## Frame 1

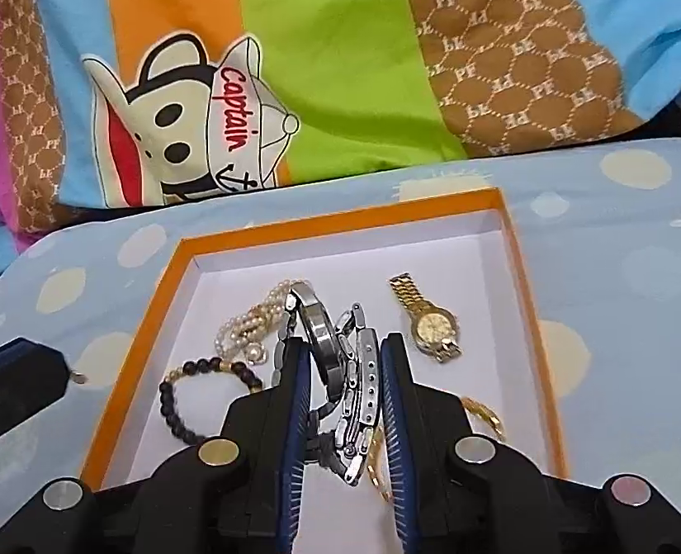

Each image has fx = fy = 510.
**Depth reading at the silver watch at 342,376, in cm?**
11.9 cm

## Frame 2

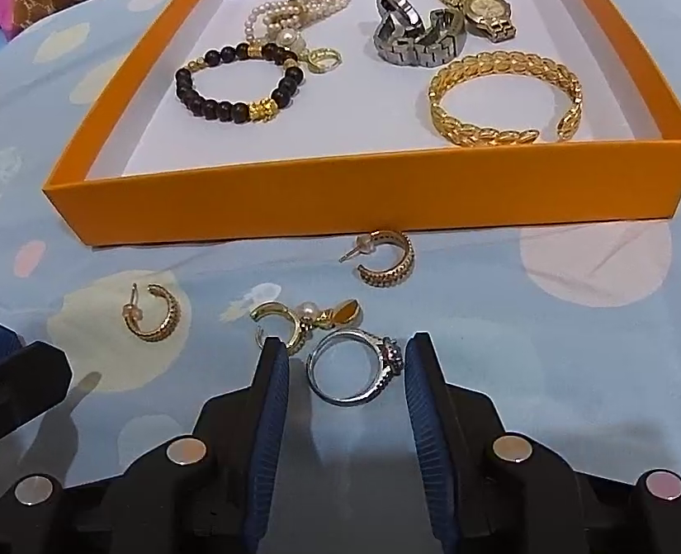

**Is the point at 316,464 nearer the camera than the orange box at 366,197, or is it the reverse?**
the point at 316,464

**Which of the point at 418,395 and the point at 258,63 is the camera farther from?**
the point at 258,63

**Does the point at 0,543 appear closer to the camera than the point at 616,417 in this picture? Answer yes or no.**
yes

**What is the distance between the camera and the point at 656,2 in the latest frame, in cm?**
20.8 cm

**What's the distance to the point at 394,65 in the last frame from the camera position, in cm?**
20.7 cm

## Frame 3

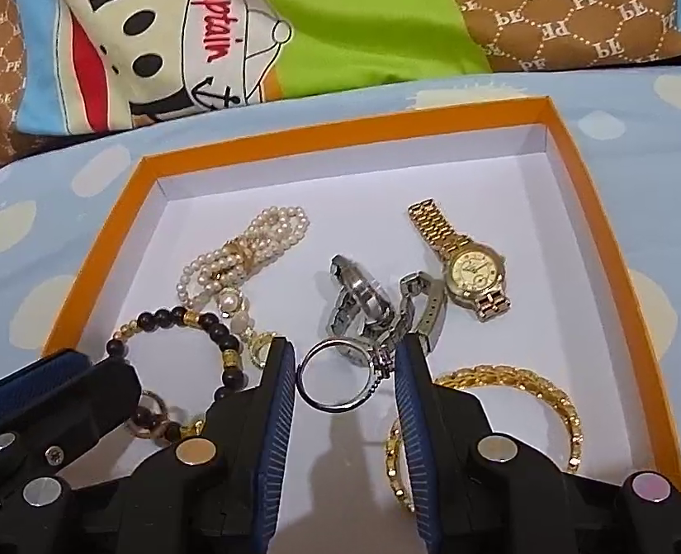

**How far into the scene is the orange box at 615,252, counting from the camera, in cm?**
14.7 cm

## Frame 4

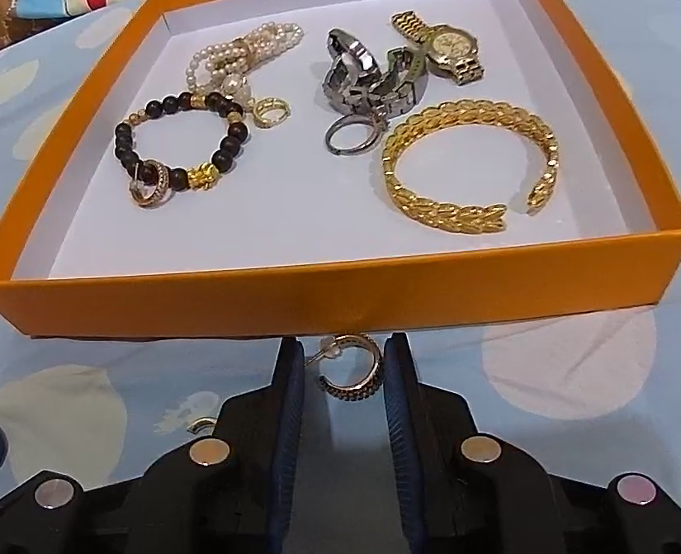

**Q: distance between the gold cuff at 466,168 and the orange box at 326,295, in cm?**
7.5 cm

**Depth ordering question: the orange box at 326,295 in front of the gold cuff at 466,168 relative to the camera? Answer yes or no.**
yes

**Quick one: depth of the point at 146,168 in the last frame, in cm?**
18.6 cm

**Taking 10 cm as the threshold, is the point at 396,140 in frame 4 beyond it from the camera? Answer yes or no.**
yes

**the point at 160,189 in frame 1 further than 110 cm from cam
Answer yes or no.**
no

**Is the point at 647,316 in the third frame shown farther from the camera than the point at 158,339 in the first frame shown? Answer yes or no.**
no

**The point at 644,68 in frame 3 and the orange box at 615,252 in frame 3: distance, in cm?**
19.0 cm

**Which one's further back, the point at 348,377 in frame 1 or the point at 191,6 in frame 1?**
the point at 191,6 in frame 1

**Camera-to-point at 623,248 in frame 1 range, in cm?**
25.9 cm

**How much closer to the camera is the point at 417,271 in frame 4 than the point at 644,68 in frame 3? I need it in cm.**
14.3 cm

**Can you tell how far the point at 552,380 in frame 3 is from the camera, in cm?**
15.6 cm

